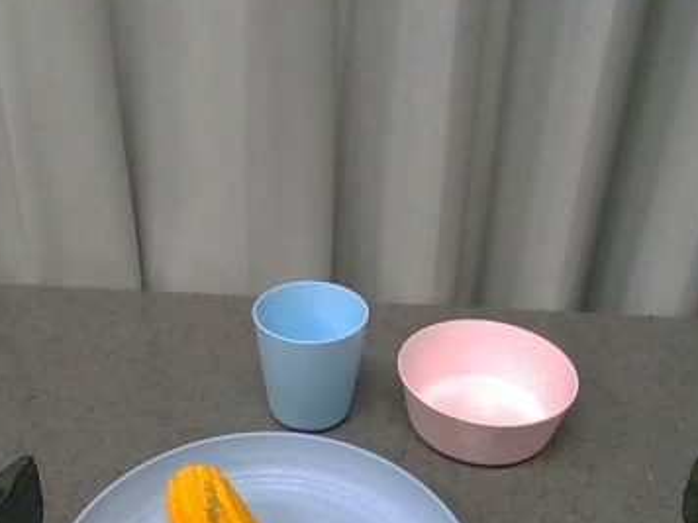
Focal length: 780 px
Of the point at (306, 226) and the point at (277, 390), the more distant from the viewpoint is the point at (306, 226).
Comparing how far the point at (220, 351) and the point at (185, 488) are from the camera, the nearer is the point at (185, 488).
In camera coordinates, the point at (279, 30) has a depth of 0.581 metres.
distance from the point at (220, 351) to the point at (277, 390) is roughly 0.106 metres
From the lens, the point at (204, 102) is about 0.613 metres away.
distance from the point at (204, 102) to the point at (665, 73) is roughly 0.359 metres
